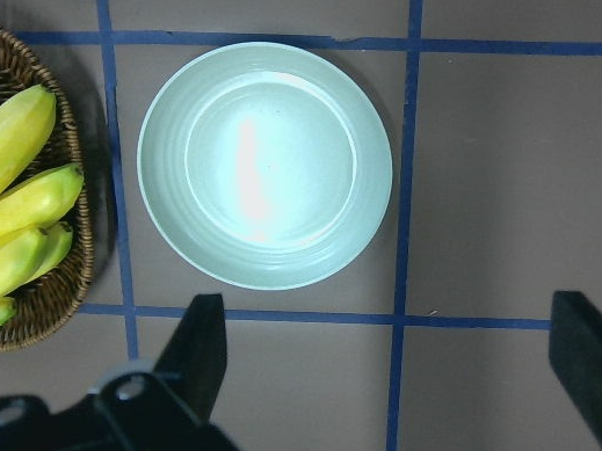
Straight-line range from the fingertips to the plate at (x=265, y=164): 0.292 m.
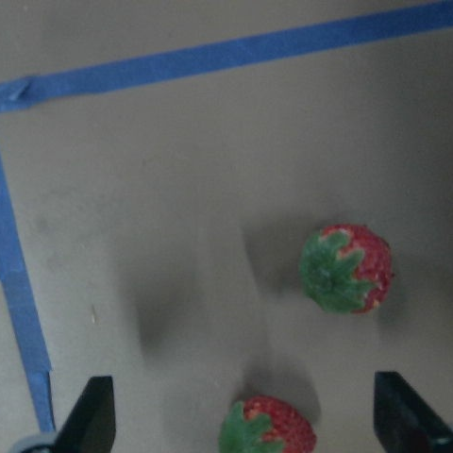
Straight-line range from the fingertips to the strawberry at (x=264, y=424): 0.015 m.
